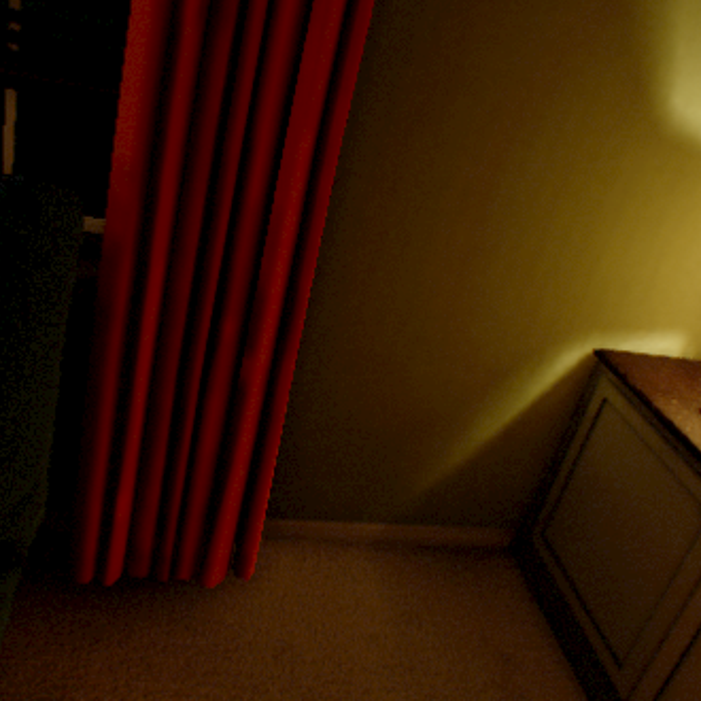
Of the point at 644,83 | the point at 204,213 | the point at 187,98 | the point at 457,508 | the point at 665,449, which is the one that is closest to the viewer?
the point at 187,98

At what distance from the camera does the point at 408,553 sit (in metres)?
2.24

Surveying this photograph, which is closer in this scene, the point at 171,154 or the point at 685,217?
the point at 171,154

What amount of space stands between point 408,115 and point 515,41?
11.3 inches

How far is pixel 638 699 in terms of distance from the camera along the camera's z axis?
1.81 m

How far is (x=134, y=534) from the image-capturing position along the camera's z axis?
1737 mm

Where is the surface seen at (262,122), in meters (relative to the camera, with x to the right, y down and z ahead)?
(-0.17, -0.45, 1.26)

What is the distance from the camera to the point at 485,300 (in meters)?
1.84

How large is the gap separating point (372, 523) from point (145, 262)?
3.92 feet

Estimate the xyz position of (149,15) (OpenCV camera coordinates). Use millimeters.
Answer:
(-354, -591, 1118)

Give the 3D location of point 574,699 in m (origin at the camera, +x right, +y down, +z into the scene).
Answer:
(0.58, 0.90, 1.95)

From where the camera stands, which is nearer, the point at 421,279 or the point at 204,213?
the point at 204,213

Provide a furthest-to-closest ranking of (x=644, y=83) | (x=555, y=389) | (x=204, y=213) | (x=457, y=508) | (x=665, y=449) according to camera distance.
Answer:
1. (x=457, y=508)
2. (x=555, y=389)
3. (x=665, y=449)
4. (x=644, y=83)
5. (x=204, y=213)

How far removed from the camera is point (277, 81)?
1.23 meters

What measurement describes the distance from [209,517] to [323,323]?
626 millimetres

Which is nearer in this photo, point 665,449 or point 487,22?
point 487,22

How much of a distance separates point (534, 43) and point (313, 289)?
2.55ft

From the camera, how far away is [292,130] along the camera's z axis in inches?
50.4

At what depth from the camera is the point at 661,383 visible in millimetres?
1898

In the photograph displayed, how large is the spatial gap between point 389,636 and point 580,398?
0.86 metres

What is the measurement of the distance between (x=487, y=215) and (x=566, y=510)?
96 centimetres

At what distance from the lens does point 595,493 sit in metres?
2.01

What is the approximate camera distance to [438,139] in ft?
5.13
